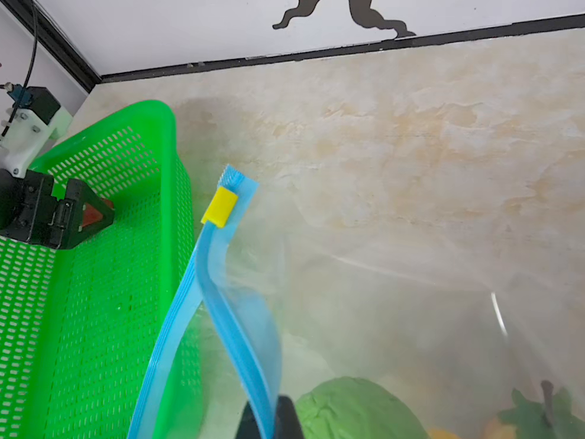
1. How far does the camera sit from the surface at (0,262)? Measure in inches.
The depth of the surface at (0,262) is 17.6 in.
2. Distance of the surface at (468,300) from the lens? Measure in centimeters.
The surface at (468,300) is at a depth of 31.0 cm.
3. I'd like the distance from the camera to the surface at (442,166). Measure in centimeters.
Looking through the camera, the surface at (442,166) is about 37.3 cm away.
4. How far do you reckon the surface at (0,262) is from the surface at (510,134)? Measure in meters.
The 3D distance between the surface at (0,262) and the surface at (510,134) comes to 0.553 m.
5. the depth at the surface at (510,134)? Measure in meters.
The surface at (510,134) sits 0.363 m from the camera.
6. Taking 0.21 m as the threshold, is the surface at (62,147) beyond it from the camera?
Yes
